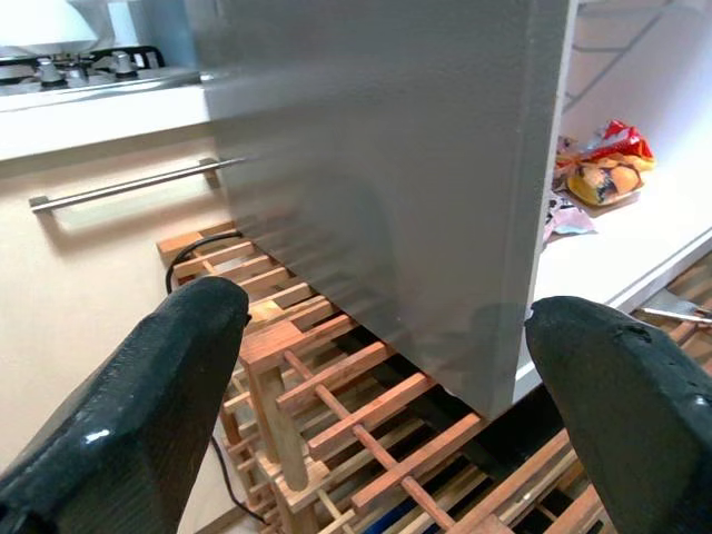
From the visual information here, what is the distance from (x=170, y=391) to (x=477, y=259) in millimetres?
174

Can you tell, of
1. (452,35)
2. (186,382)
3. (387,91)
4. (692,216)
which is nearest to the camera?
(186,382)

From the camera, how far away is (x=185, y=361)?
0.068 metres

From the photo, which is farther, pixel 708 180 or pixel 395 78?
pixel 708 180

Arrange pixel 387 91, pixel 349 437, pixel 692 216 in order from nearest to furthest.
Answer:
pixel 387 91 → pixel 349 437 → pixel 692 216

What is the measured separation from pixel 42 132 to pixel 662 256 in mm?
552

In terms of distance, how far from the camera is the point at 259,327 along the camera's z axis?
0.380m

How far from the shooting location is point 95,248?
0.497m

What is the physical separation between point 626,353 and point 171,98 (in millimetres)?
511

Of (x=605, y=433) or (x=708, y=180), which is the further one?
(x=708, y=180)

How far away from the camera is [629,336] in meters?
0.074

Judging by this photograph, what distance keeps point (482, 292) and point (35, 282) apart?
47.3 cm

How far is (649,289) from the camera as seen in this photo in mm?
338

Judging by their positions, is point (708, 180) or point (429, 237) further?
point (708, 180)

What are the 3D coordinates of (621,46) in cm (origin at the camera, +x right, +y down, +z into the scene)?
(27.1, -22.1, 45.6)

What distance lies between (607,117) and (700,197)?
129mm

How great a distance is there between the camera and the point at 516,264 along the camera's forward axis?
19.9 centimetres

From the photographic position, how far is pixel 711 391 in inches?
2.46

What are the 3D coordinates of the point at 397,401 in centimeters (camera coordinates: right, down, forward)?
(2.8, 8.8, 28.9)

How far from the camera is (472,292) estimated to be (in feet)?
0.745

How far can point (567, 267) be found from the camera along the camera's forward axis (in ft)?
1.142

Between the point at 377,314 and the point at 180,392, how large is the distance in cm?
26.1

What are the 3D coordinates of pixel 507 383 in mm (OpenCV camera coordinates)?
(82, 64, 242)
